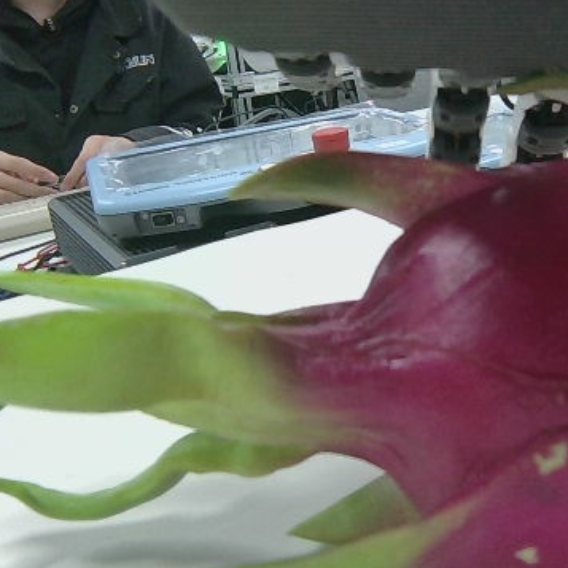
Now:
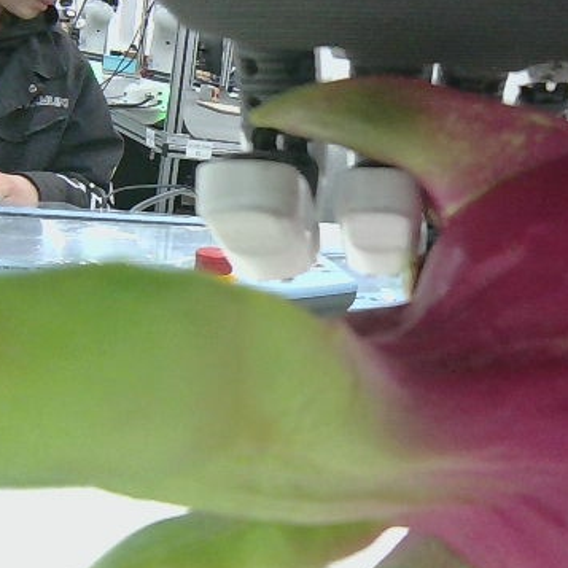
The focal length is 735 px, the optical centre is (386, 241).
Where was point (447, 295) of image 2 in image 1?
moved
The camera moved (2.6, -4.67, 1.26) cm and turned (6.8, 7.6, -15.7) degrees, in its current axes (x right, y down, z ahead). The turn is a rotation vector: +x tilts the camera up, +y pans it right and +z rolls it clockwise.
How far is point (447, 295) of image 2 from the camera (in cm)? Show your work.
Match in image 1: it moved, so can't triangulate
Depth by eye ≈ 9.6 cm
